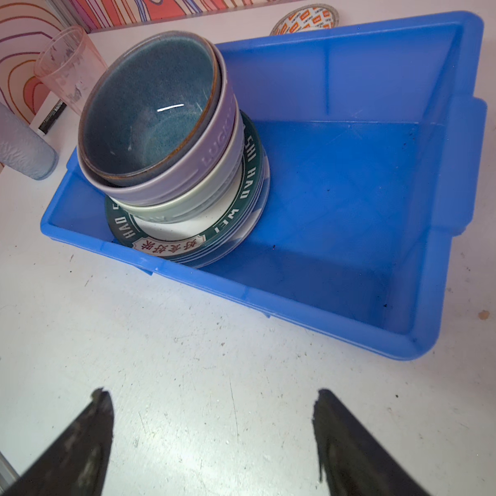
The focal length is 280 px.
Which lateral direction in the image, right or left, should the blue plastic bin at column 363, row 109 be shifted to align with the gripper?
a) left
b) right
a) left
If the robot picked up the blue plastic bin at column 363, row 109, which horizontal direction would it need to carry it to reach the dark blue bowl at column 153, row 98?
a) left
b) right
a) left
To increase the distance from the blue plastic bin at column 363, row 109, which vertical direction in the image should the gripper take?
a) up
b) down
b) down
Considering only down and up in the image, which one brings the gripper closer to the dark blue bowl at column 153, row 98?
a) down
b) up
b) up
